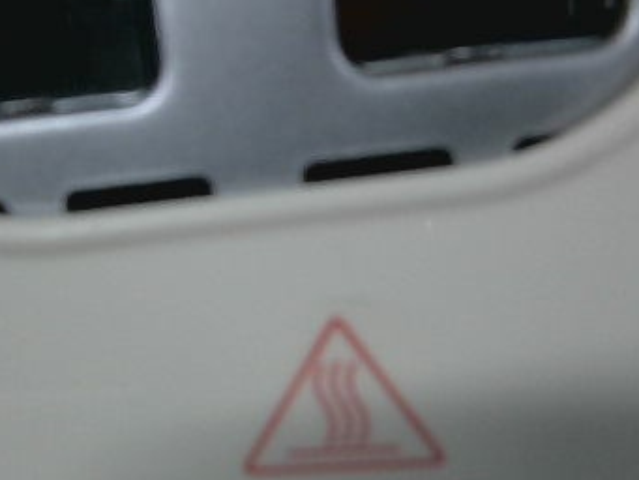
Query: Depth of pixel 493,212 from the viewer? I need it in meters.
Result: 0.079
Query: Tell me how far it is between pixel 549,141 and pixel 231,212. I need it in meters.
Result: 0.029
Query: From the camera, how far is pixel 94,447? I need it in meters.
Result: 0.079
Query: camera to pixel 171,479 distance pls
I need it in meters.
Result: 0.080
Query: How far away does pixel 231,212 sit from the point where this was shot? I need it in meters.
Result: 0.077
